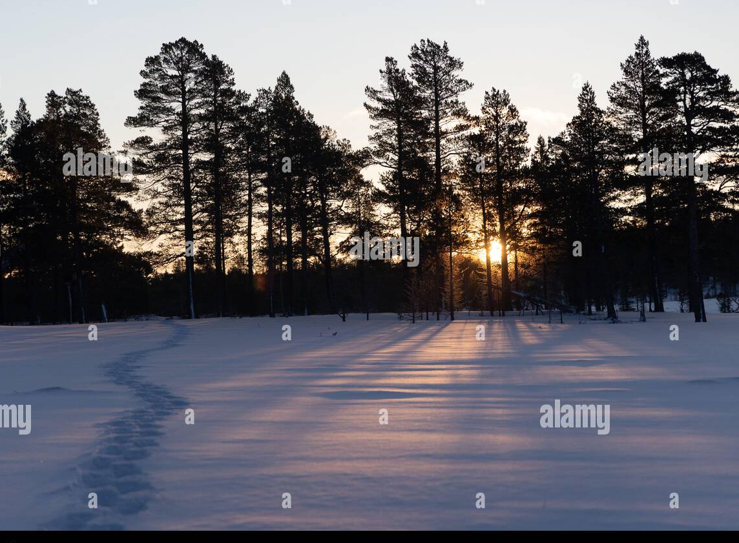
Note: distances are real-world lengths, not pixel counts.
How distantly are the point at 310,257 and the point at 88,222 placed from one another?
1422 cm

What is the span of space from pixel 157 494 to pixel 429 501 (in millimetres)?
2158

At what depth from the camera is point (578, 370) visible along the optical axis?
1281 cm

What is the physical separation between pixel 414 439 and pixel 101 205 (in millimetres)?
37568

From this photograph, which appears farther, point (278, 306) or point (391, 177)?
point (278, 306)

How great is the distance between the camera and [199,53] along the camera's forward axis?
36203 mm

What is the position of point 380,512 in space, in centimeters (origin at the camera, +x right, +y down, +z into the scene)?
(8, 176, 484)

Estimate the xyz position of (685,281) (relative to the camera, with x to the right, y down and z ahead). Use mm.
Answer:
(31895, 1040, 66418)

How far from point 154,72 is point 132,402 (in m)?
30.0

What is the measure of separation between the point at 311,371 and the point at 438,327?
669 inches

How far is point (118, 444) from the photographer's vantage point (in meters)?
6.98

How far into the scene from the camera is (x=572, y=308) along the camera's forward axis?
1548 inches

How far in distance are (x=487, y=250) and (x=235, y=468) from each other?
38822mm

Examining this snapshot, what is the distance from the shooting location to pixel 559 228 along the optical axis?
44.6 m

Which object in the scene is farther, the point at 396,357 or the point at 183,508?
the point at 396,357

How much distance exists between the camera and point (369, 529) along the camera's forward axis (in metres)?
4.55

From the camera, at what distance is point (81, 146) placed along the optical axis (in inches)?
1587

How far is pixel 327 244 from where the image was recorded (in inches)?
1650

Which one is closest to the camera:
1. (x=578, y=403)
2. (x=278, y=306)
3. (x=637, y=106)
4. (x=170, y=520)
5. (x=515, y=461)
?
(x=170, y=520)

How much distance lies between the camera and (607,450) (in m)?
6.49

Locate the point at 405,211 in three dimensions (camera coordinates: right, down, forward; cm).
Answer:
(221, -362, 4016)

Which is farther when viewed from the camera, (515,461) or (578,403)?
(578,403)

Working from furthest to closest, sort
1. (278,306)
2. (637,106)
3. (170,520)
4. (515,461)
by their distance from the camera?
1. (278,306)
2. (637,106)
3. (515,461)
4. (170,520)
